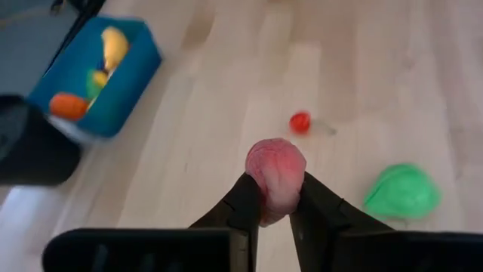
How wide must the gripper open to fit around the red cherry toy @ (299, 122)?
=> 2.4 cm.
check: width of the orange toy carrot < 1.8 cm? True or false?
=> False.
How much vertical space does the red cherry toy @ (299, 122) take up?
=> 2.1 cm.
